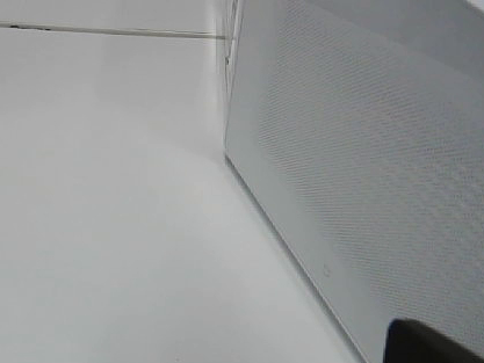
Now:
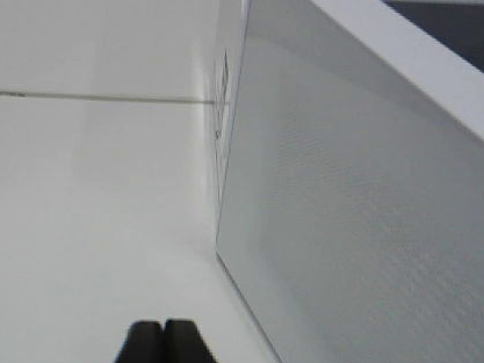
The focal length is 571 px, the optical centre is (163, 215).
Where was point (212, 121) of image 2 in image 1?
[223, 52]
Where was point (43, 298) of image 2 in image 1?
[72, 189]
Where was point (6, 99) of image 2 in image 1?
[34, 32]
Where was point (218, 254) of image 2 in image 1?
[227, 155]
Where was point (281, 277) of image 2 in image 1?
[280, 158]
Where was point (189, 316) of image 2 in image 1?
[199, 204]
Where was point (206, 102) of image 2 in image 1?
[217, 37]
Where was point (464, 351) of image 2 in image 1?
[422, 166]
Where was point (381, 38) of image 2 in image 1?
out of view
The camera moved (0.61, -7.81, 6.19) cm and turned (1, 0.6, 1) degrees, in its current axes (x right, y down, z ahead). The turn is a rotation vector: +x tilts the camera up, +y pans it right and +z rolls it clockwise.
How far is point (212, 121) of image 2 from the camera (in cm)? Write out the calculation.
Match in image 1: (223, 52)
Lens distortion: small
With the camera's turn undone = (223, 52) rotated by (-1, -0.6, -1) degrees = (214, 62)
Disparity in y = 62 - 121 = -59 px
Pixels from centre = 62 - 215 = -153 px
Depth = (focal length * move down - pixels from centre * move ahead) / disparity = (571 * (-7.81) - (-153) * 6.19) / (-59) = (-4459.51 - (-947.07)) / (-59) = -3512.44 / (-59) = 59.5 cm
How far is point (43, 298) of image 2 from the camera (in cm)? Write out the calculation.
Match in image 1: (72, 189)
Lens distortion: small
With the camera's turn undone = (72, 189) rotated by (-1, -0.6, -1) degrees = (66, 201)
Disparity in y = 201 - 298 = -97 px
Pixels from centre = 201 - 215 = -14 px
Depth = (focal length * move down - pixels from centre * move ahead) / disparity = (571 * (-7.81) - (-14) * 6.19) / (-97) = (-4459.51 - (-86.66)) / (-97) = -4372.85 / (-97) = 45.1 cm
